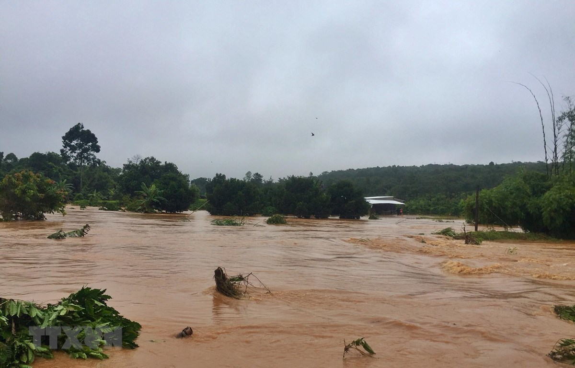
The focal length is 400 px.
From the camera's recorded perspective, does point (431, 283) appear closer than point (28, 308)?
No

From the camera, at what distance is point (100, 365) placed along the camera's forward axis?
3.63 metres

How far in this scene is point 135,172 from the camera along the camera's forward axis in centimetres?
5556

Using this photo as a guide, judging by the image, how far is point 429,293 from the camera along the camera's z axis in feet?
26.2

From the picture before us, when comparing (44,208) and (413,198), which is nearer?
(44,208)

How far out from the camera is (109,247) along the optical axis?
13.0 meters

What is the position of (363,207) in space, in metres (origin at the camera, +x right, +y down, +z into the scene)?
(8.97, 2.73, 46.78)

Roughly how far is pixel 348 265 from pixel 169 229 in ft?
44.7

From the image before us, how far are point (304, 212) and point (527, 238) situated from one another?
26.1 metres

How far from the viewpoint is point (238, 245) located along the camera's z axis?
1566 cm

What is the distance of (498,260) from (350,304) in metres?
8.99

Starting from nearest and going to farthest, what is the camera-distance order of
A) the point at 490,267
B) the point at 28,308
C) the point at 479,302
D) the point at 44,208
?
1. the point at 28,308
2. the point at 479,302
3. the point at 490,267
4. the point at 44,208

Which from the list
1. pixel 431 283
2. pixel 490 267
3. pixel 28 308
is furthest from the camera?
pixel 490 267

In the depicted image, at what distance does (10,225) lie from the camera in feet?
70.5

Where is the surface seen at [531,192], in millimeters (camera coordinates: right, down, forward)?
(15371, 529, 25156)

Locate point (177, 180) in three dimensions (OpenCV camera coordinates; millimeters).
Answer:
(-13030, -369, 47250)

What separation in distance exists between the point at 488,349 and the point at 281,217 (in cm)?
2923

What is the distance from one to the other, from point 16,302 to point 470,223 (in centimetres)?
2949

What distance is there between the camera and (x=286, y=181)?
157ft

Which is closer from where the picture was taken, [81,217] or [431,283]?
[431,283]

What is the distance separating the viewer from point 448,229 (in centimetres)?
2414

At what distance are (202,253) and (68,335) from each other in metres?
9.03

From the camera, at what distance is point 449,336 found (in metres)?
5.30
